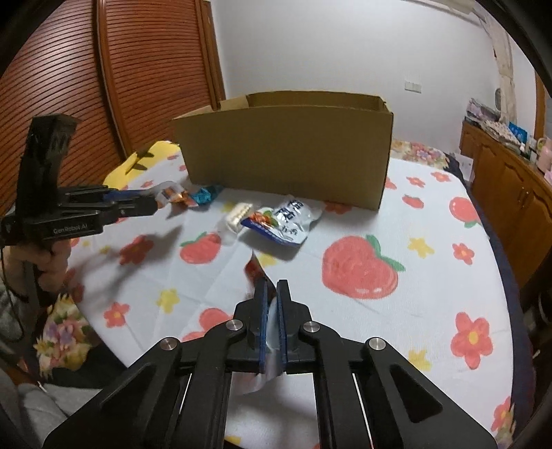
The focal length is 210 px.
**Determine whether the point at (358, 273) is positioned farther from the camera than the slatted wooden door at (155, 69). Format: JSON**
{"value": false}

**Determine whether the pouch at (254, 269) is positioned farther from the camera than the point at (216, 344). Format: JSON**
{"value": true}

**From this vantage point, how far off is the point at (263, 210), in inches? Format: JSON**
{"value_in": 9.4}

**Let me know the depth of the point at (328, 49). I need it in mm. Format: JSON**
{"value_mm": 1364}

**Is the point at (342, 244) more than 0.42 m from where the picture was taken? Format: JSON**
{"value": false}

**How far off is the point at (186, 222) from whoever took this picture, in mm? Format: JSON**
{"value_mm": 265}

